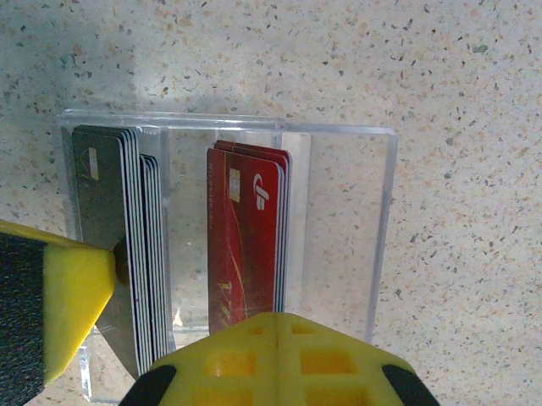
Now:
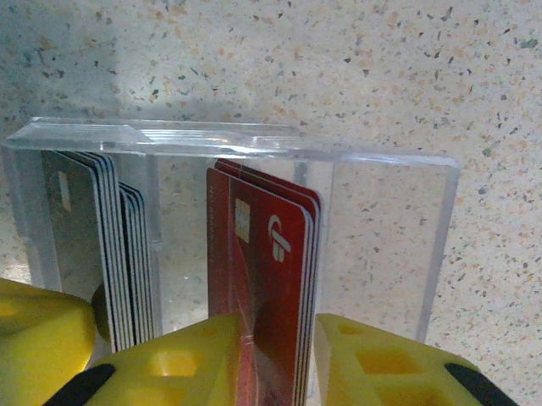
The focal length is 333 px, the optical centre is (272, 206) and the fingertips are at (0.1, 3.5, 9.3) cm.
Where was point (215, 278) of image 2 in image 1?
[213, 240]
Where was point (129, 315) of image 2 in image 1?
[144, 259]
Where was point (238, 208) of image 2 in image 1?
[231, 176]
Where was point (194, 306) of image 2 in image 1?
[195, 275]
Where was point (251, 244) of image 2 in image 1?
[241, 202]
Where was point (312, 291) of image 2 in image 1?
[286, 233]
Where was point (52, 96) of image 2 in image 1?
[81, 93]
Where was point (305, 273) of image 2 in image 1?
[279, 214]
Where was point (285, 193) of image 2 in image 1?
[264, 155]
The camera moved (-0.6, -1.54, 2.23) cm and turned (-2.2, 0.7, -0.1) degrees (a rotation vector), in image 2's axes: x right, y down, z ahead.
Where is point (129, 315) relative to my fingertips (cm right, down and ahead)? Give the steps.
Same point in image 1: (144, 259)
Lens distortion: small
With the camera's turn undone = (144, 259) rotated by (2.2, -0.7, 0.1) degrees = (140, 246)
Shift in y = 246 - 315 = -69 px
Pixels from centre = 246 - 206 = 40 px
Depth = (focal length · move down - pixels from centre · move ahead) / shift = (333 · (-1.54) - 40 · 2.23) / (-69) = (-512.82 - 89.2) / (-69) = -602.02 / (-69) = 8.7 cm
Right of the camera = (x - centre x) · depth / focal length = (129 - 272) · 8.7 / 333 = -3.7 cm
Down from the camera = (y - centre y) · depth / focal length = (315 - 206) · 8.7 / 333 = 2.8 cm
From the fingertips = (right, down, depth) - fingertips = (-3.7, 2.8, 8.7) - (0.1, 3.5, 9.3) = (-3.8, -0.7, -0.6) cm
Between the fingers? maybe
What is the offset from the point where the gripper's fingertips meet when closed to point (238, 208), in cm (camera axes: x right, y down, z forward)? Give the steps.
Same point in image 1: (231, 176)
Lens distortion: small
With the camera's turn undone = (231, 176) rotated by (2.2, -0.7, 0.1) degrees = (227, 163)
Shift in y = 163 - 208 = -45 px
Pixels from centre = 163 - 206 = -43 px
Depth = (focal length · move down - pixels from centre · move ahead) / shift = (333 · (-1.54) - (-43) · 2.23) / (-45) = (-512.82 - (-95.89)) / (-45) = -416.93 / (-45) = 9.3 cm
Right of the camera = (x - centre x) · depth / focal length = (238 - 272) · 9.3 / 333 = -0.9 cm
Down from the camera = (y - centre y) · depth / focal length = (208 - 206) · 9.3 / 333 = 0.1 cm
From the fingertips = (right, down, depth) - fingertips = (-0.9, 0.1, 9.3) - (0.1, 3.5, 9.3) = (-1.0, -3.4, 0.0) cm
Between the fingers? no
